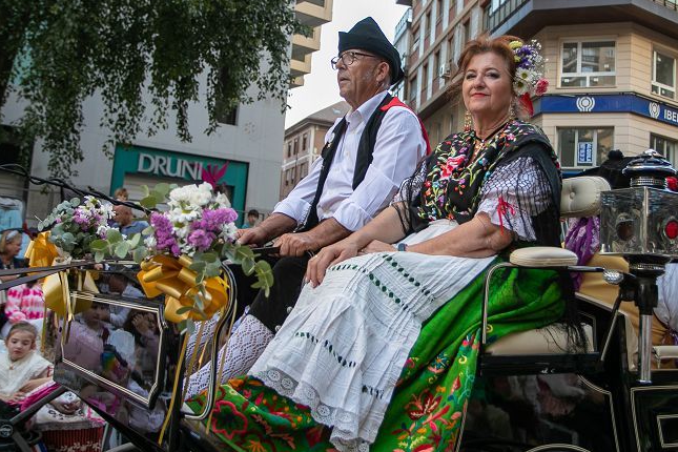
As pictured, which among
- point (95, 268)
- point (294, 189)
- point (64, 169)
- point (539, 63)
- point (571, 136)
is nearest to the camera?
point (95, 268)

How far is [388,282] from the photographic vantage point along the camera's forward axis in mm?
2372

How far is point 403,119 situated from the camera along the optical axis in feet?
11.2

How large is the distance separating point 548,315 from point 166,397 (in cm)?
127

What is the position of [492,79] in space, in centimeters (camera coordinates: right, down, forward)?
(63, -60, 308)

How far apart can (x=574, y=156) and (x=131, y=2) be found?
44.8ft

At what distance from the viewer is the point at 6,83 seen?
39.0 feet

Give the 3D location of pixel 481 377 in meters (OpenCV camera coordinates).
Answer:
(0.45, 0.47, 2.38)

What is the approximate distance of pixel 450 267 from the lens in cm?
250

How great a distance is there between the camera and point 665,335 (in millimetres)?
3011

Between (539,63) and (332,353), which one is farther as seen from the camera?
(539,63)

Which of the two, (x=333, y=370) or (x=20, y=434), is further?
(x=20, y=434)

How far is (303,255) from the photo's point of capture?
122 inches

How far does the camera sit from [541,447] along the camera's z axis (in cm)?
243

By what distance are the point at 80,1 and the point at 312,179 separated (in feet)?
25.8

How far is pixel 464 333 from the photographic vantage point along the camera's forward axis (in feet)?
7.79

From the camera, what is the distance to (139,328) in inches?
90.3

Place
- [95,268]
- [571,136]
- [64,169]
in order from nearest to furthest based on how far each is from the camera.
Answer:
[95,268] < [64,169] < [571,136]

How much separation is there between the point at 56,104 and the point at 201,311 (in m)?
9.32

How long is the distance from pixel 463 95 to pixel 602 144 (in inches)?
732

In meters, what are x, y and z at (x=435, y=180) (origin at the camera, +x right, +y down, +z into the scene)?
(0.40, -0.19, 3.15)

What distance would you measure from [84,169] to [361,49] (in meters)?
14.4

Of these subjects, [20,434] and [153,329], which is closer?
[153,329]
